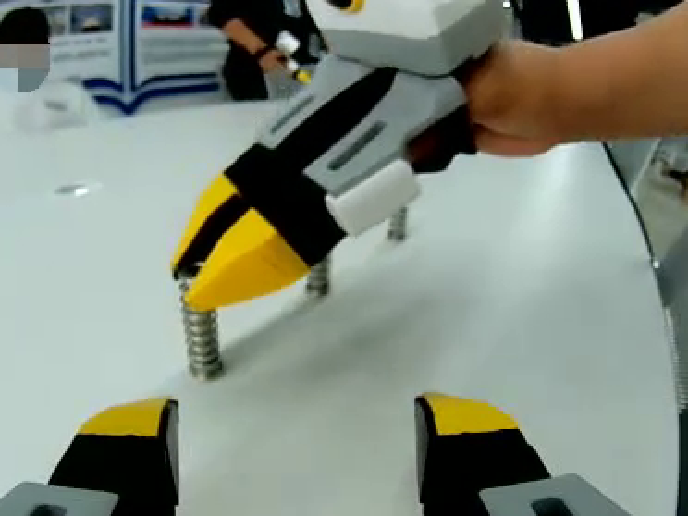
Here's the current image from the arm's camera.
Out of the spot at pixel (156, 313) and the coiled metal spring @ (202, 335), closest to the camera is the coiled metal spring @ (202, 335).
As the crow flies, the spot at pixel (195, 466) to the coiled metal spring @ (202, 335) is 6 cm.
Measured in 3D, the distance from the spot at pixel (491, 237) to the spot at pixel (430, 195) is 12 cm.
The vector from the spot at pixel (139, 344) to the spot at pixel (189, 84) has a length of 252 cm.
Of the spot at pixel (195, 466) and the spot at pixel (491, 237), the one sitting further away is the spot at pixel (491, 237).
